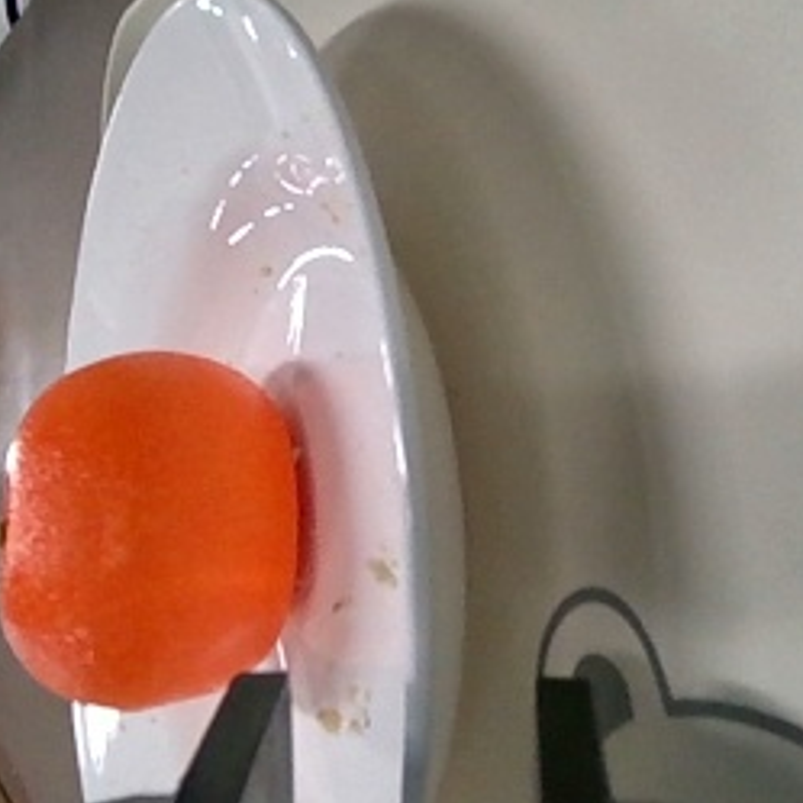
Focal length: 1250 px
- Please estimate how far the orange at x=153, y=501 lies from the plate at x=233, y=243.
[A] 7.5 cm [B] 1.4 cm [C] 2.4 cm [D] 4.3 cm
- [A] 7.5 cm
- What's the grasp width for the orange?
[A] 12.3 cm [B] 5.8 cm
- [B] 5.8 cm
